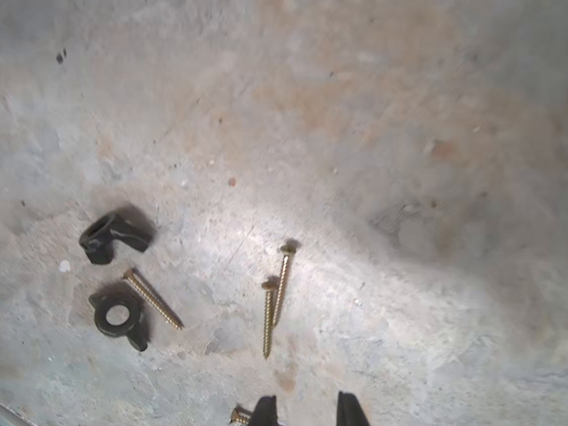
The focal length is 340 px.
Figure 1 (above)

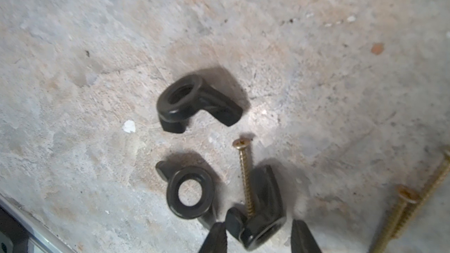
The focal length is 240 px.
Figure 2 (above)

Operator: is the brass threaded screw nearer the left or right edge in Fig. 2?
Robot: right
